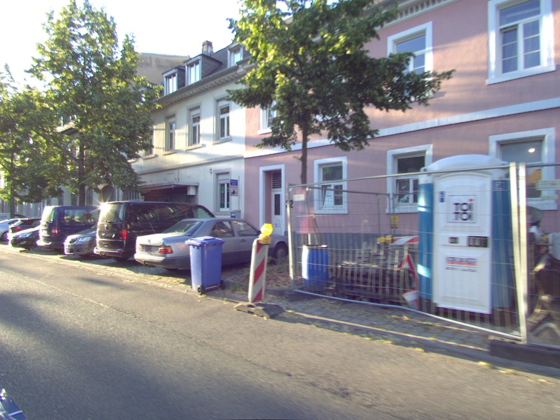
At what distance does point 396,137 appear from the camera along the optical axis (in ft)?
39.0

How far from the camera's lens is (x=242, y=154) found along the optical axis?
1643cm

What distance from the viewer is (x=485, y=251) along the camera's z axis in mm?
4935

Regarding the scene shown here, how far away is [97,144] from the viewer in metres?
15.6

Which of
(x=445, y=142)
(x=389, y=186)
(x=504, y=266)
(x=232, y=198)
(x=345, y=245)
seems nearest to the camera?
(x=504, y=266)

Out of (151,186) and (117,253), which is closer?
(117,253)

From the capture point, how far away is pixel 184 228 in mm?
8734

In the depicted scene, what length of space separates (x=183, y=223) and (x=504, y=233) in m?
7.26

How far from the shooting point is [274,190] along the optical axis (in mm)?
15997

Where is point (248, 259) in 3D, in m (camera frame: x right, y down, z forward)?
(-0.88, 1.33, 9.56)

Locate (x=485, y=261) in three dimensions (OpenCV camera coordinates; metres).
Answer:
(2.80, 0.69, 4.92)

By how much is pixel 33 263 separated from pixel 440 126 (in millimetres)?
14039

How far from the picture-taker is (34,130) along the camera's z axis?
17.1m

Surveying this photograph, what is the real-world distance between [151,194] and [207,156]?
5392 millimetres

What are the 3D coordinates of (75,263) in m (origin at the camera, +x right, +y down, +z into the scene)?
(-6.84, 1.74, 11.39)

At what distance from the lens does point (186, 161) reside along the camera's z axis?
19301mm

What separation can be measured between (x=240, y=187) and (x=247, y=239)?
7.30 meters

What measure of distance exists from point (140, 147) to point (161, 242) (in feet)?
43.5

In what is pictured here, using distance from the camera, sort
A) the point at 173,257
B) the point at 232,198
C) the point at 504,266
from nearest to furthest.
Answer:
the point at 504,266 → the point at 173,257 → the point at 232,198

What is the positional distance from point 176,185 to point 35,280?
9969 mm

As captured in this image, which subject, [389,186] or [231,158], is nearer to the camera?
[389,186]

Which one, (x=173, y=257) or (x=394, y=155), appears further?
(x=394, y=155)

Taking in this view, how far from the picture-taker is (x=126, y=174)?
15.4 meters
